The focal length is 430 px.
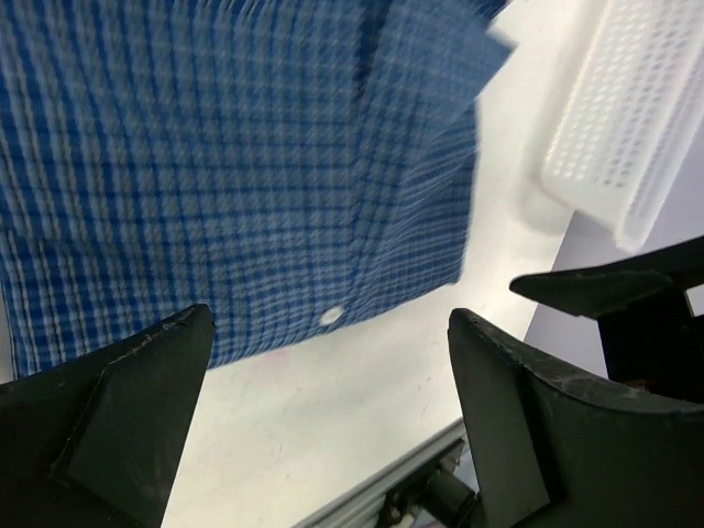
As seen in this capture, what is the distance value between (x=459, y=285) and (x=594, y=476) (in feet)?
1.308

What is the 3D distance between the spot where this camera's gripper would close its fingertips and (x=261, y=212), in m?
0.055

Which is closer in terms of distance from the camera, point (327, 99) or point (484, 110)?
point (327, 99)

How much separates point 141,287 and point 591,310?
24.1 centimetres

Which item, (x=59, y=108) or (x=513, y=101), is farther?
(x=513, y=101)

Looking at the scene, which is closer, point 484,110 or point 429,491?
point 484,110

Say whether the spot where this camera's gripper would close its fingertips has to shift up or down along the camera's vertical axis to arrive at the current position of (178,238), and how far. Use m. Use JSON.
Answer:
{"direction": "up", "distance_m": 0.028}

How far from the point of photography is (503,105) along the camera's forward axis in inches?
14.93

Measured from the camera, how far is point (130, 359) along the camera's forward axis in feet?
0.318

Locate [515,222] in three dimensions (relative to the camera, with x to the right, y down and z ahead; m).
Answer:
(0.201, -0.053, 0.505)

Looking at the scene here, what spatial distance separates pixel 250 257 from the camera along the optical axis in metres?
0.180

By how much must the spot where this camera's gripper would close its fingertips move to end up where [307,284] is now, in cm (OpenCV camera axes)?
(-1.2, -0.9, 5.3)

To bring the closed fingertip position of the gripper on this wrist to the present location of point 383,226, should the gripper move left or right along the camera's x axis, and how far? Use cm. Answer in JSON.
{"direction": "right", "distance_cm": 2.4}

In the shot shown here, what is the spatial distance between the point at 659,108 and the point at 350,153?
39.4 cm

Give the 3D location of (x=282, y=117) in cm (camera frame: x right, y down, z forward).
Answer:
(-2.4, -5.8, 16.6)

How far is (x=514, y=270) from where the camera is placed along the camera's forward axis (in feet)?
1.856

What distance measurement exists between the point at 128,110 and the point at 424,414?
472 millimetres

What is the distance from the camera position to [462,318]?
13.3 centimetres

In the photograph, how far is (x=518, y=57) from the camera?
368 mm

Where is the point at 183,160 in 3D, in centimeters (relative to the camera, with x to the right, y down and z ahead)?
(-5.7, -3.8, 15.2)

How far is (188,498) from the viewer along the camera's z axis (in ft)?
0.883

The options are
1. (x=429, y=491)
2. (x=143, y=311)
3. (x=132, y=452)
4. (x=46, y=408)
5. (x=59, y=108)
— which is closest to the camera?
(x=46, y=408)

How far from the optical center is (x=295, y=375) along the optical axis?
0.993ft

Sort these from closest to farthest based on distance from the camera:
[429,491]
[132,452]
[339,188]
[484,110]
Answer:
[132,452] → [339,188] → [484,110] → [429,491]

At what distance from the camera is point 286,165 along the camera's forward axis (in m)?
0.174

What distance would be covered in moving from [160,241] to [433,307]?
0.317 m

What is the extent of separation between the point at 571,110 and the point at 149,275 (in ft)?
1.616
